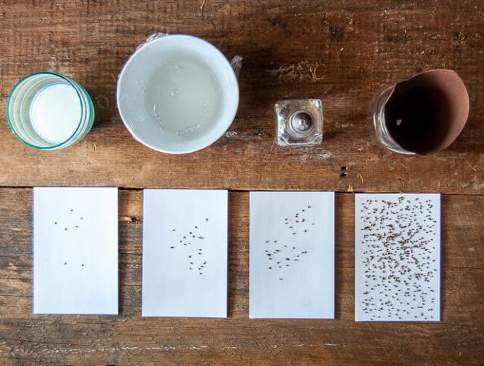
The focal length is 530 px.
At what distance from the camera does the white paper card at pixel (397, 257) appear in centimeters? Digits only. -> 60.8
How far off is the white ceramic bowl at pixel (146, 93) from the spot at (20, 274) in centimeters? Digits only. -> 26.0
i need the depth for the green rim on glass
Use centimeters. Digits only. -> 57.7
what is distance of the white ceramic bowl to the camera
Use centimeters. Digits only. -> 55.9
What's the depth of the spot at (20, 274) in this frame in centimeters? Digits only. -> 61.2
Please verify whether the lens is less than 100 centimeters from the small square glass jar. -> Yep.
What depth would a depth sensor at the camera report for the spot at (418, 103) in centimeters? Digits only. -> 57.1
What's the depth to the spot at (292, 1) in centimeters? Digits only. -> 58.7
